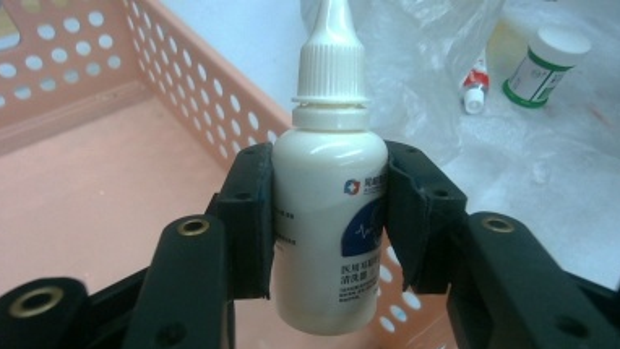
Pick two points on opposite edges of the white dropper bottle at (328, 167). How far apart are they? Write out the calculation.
Physical size ≈ 3.1 cm
Endpoints: (274, 167), (386, 168)
Apparent size = sqrt((386 - 274)^2 + (168 - 167)^2) = 112 px
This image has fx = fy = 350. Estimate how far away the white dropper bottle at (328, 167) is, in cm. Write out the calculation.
Distance = focal length * physical size / apparent size = 350 * 3.1 / 112 = 9.7 cm
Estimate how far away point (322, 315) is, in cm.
10.2
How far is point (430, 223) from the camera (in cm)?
7.8
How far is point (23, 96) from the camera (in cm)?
22.7
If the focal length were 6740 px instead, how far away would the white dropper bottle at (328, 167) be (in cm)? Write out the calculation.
Distance = focal length * physical size / apparent size = 6740 * 3.1 / 112 = 186.6 cm
